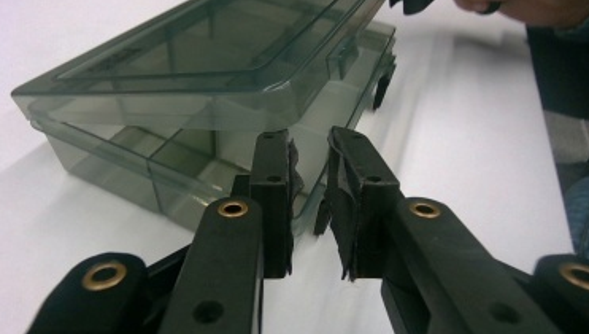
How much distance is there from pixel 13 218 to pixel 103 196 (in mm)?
39

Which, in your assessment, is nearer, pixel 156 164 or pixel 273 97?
pixel 273 97

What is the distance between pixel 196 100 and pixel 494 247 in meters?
0.161

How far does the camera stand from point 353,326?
0.140 meters

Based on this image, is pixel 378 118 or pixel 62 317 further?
pixel 378 118

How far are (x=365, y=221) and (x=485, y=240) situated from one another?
0.128m

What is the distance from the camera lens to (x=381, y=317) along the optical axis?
144mm

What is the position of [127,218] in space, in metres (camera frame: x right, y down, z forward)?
(-0.080, 0.025, 0.162)

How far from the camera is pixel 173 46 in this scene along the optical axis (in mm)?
210

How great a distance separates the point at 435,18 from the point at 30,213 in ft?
1.395

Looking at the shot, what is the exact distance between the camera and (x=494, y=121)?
0.260 meters

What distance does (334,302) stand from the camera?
146 millimetres

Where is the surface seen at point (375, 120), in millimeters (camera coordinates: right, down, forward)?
(57, -33, 244)

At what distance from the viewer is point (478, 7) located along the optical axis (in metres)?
0.311

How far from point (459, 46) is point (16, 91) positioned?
14.33 inches

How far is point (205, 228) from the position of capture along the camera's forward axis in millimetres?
68

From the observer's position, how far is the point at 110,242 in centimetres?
15.2

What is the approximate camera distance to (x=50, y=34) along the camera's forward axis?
27.4 cm

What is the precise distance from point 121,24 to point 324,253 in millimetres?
271

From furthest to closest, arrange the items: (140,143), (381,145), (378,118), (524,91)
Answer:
(524,91) → (378,118) → (381,145) → (140,143)

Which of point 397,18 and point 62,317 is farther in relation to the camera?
point 397,18

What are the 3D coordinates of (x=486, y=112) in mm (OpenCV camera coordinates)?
(147, -42, 267)

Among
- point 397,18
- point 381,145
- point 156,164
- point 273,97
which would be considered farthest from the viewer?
point 397,18
